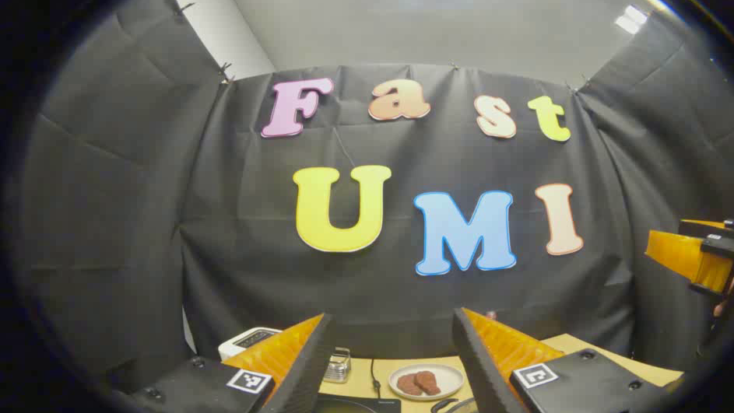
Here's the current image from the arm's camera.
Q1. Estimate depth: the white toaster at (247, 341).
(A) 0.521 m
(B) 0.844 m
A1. A

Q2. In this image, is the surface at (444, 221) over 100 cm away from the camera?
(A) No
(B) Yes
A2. A

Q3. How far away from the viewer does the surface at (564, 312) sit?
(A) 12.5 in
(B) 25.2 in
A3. B

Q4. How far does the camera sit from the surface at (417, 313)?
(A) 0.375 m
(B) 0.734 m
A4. B

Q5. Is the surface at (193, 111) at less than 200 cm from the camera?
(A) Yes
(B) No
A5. A

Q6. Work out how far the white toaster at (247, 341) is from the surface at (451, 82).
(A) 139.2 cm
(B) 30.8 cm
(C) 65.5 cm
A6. A

